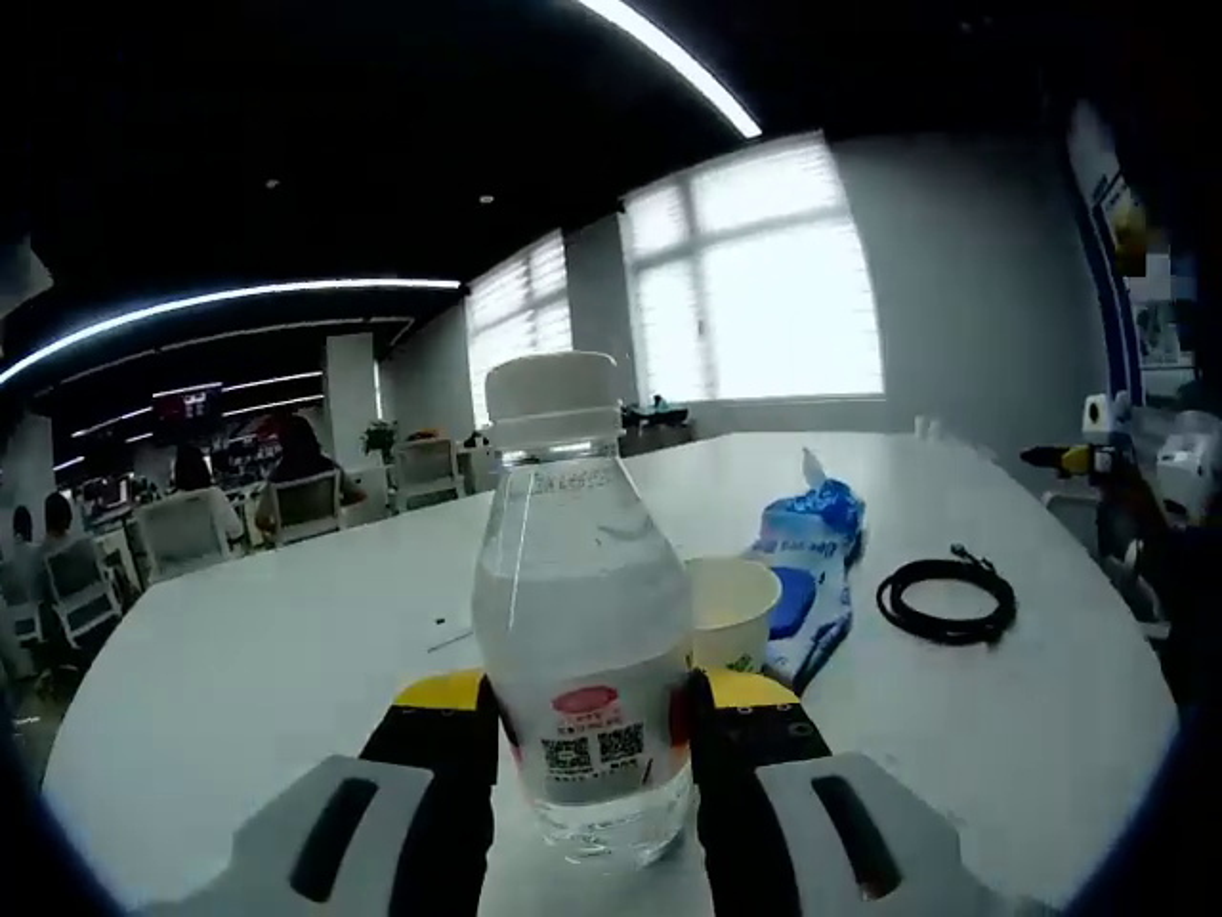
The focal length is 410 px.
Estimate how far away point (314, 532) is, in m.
1.938
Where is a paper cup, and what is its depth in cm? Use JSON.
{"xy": [736, 593], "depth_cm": 18.9}
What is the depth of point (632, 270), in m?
2.819
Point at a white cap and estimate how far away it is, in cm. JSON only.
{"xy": [548, 400], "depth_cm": 8.5}
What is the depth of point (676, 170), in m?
2.322
